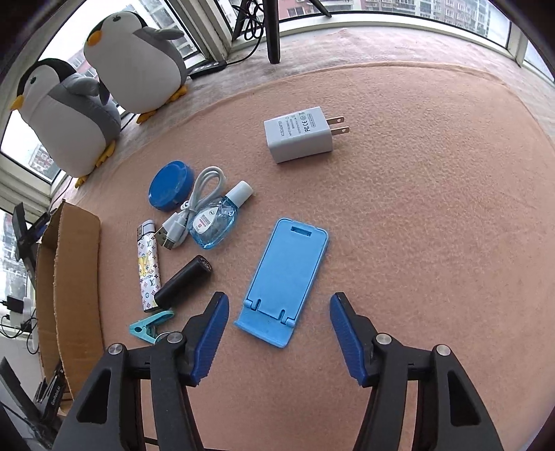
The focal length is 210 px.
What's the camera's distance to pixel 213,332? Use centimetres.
8.9 centimetres.
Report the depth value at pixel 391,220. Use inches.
It's about 5.0 inches away.
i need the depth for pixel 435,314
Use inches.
4.0 inches from the camera.
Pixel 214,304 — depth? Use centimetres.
Approximately 10.2 centimetres.
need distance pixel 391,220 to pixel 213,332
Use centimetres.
It comes to 12.4 centimetres.
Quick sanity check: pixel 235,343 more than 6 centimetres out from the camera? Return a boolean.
True
